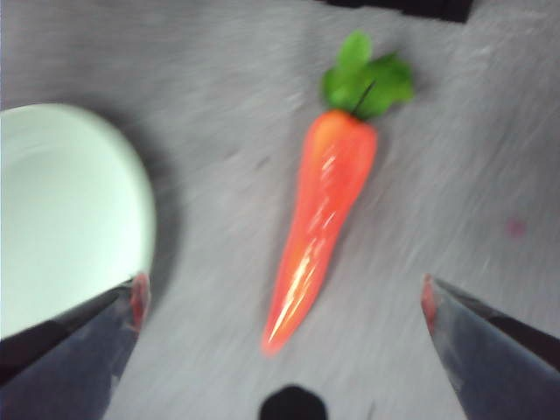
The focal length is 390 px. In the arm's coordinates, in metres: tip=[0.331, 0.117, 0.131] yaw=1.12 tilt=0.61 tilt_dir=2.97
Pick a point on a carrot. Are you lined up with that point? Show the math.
Carrot: pixel (319, 211)
Going straight down, the gripper lands at: (317, 289)
Offset right in the picture ≈ 0.004 m
Offset up in the picture ≈ 0.043 m
Picture right, in the arm's axes = (cos(yaw), sin(yaw)) = (cos(1.12), sin(1.12)) = (0.436, 0.900)
Picture up, in the arm's axes = (-sin(yaw), cos(yaw)) = (-0.900, 0.436)
Move = offset right · picture right + offset up · picture up = 0.004 · (0.436, 0.900) + 0.043 · (-0.900, 0.436) = (-0.037, 0.022) m
Goal = tip + move = (0.331, 0.117) + (-0.037, 0.022) = (0.294, 0.139) m
Distance to move = √((-0.037)² + 0.022²) = 0.043 m
Lined up (within 0.02 m)? 0.043 ≥ 0.02, so no
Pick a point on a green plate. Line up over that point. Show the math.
Green plate: pixel (61, 211)
Going straight down, the gripper lands at: (317, 289)
Offset right in the picture ≈ -0.186 m
Offset up in the picture ≈ 0.054 m
Picture right, in the arm's axes = (cos(yaw), sin(yaw)) = (cos(1.12), sin(1.12)) = (0.436, 0.900)
Picture up, in the arm's axes = (-sin(yaw), cos(yaw)) = (-0.900, 0.436)
Move = offset right · picture right + offset up · picture up = -0.186 · (0.436, 0.900) + 0.054 · (-0.900, 0.436) = (-0.130, -0.144) m
Goal = tip + move = (0.331, 0.117) + (-0.130, -0.144) = (0.201, -0.027) m
Distance to move = √((-0.130)² + (-0.144)²) = 0.194 m
Already lined up (within 0.02 m)? 0.194 ≥ 0.02, so no
